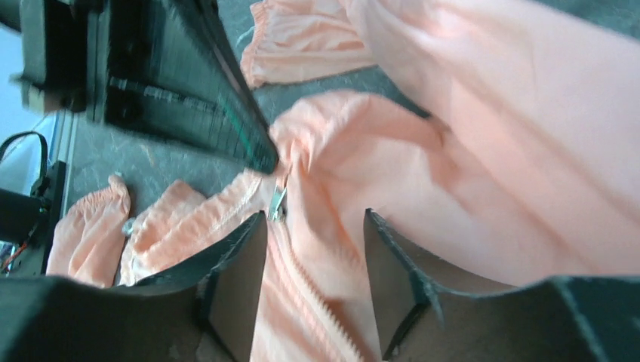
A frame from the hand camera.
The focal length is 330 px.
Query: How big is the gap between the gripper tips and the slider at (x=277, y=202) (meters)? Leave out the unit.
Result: 0.088
